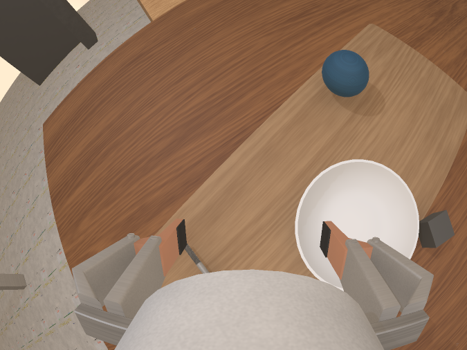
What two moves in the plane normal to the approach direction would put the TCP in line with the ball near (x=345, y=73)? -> Right: 0.113 meters; up: 0.146 meters
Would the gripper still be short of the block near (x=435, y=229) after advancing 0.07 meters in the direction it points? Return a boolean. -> False
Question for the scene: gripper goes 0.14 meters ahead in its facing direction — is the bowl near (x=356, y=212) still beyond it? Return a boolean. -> False
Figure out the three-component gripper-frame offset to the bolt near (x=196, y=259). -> Left: 0.071 meters; down: 0.083 meters; forward: 0.097 meters
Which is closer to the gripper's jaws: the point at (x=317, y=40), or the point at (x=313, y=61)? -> The point at (x=313, y=61)
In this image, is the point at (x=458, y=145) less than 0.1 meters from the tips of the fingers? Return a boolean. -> False
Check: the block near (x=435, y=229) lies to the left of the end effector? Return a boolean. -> False
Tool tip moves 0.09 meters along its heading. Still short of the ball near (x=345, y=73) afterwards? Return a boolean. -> True
